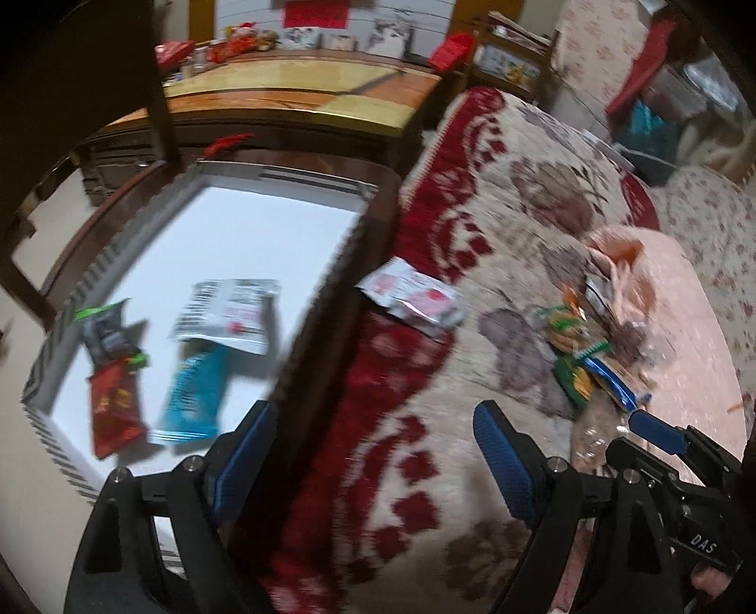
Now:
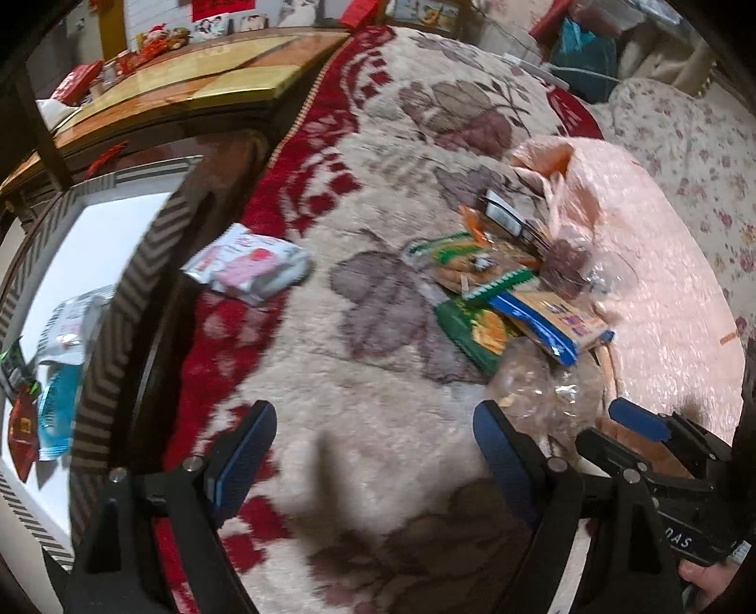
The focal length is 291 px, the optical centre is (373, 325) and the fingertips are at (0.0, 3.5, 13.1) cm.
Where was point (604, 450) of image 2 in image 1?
[635, 460]
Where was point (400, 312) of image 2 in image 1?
[529, 360]
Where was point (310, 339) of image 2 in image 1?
[473, 370]
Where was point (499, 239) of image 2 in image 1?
[588, 315]
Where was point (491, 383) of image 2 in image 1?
[579, 419]
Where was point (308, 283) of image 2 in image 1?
[464, 325]
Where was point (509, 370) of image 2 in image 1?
[593, 411]
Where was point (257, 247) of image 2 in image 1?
[431, 287]
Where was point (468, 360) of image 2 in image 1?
[568, 401]
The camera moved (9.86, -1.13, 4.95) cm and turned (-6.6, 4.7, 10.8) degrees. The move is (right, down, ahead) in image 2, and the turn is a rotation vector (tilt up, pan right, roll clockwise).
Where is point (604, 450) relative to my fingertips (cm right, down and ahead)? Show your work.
In image 1: (635, 460)
Lens distortion: too large to triangulate
Depth ≈ 11.3 cm
Right of the camera ≈ 12.9 cm
Down from the camera ≈ 7.0 cm
From the fingertips = (right, down, depth) - fingertips = (12.9, 7.0, 11.3) - (0.0, 3.5, 13.1) = (12.9, 3.5, -1.8) cm
If I closed now, would that point be between the fingertips? no
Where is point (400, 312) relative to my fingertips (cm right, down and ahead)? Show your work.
In image 1: (529, 360)
Lens distortion: too large to triangulate
Depth ≈ 18.4 cm
Right of the camera = (x - centre x) × depth / focal length = (400 - 373) × 18.4 / 291 = 1.7 cm
Down from the camera = (y - centre y) × depth / focal length = (312 - 325) × 18.4 / 291 = -0.8 cm
From the fingertips = (right, down, depth) - fingertips = (1.7, -0.8, 18.4) - (0.0, 3.5, 13.1) = (1.7, -4.3, 5.3) cm
If I closed now, would that point be between the fingertips? no
